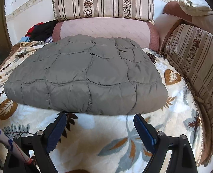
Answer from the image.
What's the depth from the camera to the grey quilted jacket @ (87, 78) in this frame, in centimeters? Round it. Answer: 19
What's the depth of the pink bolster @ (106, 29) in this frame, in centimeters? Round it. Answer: 52
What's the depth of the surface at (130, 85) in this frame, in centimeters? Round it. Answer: 20
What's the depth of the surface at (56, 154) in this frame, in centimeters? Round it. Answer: 14
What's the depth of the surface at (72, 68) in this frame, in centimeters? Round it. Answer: 20
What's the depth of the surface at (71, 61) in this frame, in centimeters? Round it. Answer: 21
